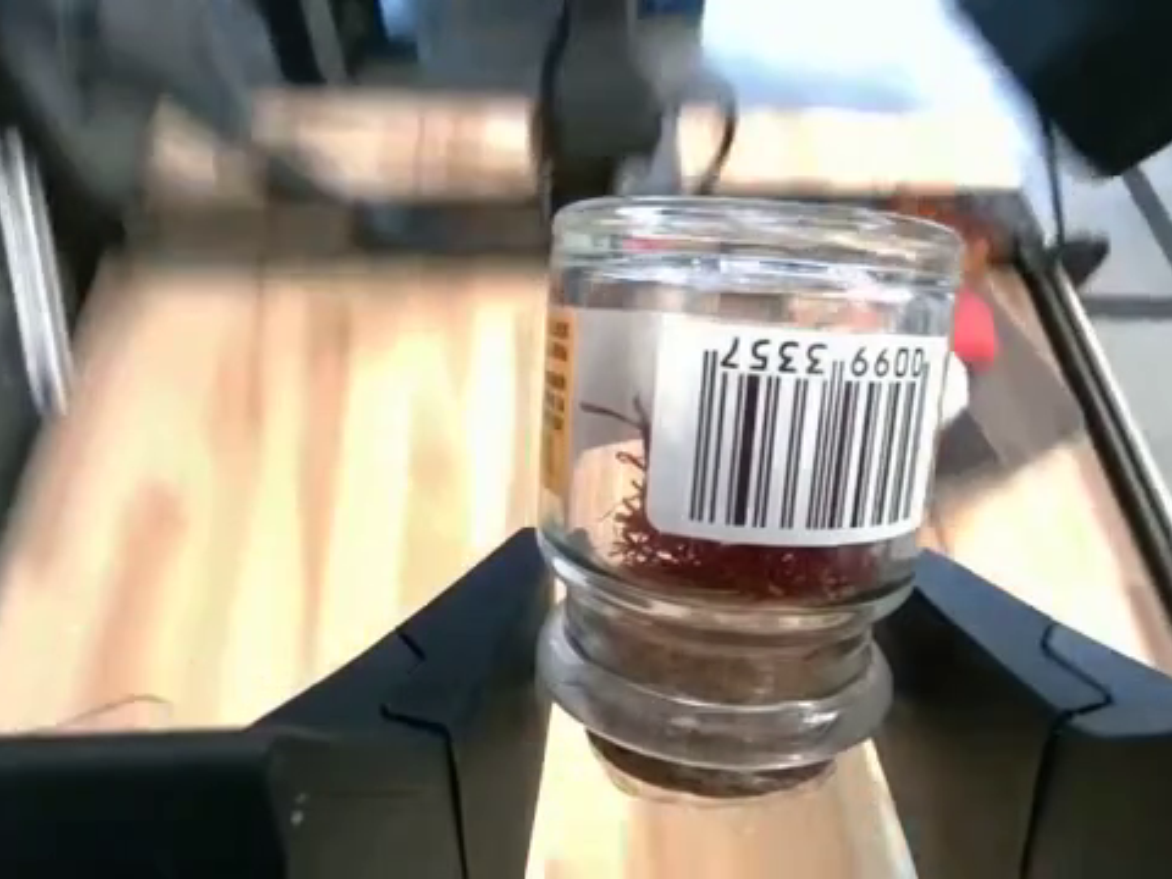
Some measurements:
1. If a curtain were drawn across the photo starting from the left edge, would the barcode label located at x=797, y=411 be hidden before the centre is?
No
2. If the image were flipped top to bottom before planning, on which side, right or left, would the barcode label located at x=797, y=411 appear?
Right
3. If the jar located at x=753, y=313 and the barcode label located at x=797, y=411 were each laid flat in a case, which would need the shorter case, the barcode label located at x=797, y=411 or the jar located at x=753, y=313?
The barcode label
4. If a label said the jar located at x=753, y=313 is longer than the barcode label located at x=797, y=411, would the label be inaccurate?
No
